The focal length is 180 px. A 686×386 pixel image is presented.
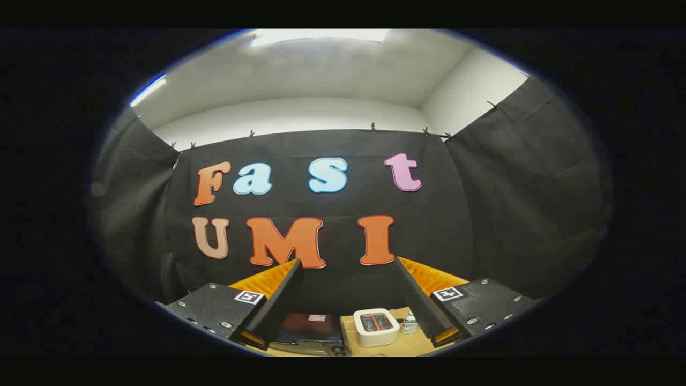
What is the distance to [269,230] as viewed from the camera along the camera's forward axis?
0.817m

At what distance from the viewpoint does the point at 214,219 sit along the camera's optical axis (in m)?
0.802

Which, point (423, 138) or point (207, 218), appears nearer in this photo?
point (207, 218)

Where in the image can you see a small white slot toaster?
[375,325]

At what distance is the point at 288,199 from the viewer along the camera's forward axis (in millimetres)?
884

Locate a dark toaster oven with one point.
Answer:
(312, 325)

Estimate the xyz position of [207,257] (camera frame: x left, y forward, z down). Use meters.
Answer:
(0.831, 0.735, 0.386)

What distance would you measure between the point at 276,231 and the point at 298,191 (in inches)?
10.47

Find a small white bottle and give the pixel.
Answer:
[409,323]

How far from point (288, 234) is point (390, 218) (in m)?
0.535

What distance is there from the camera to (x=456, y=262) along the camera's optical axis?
86.0 centimetres

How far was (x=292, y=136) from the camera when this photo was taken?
1.027m

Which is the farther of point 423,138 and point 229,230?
point 423,138

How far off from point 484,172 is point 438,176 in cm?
34.9

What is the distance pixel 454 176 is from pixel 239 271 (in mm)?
1503

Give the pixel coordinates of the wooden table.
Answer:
(399, 346)

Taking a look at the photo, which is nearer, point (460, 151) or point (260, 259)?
point (260, 259)

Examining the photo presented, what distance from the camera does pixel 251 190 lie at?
87.9 cm

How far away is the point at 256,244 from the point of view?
0.785 m

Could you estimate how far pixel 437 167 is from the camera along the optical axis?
106.6cm

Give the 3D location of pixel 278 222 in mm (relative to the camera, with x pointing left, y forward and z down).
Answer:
(353, 837, 132)
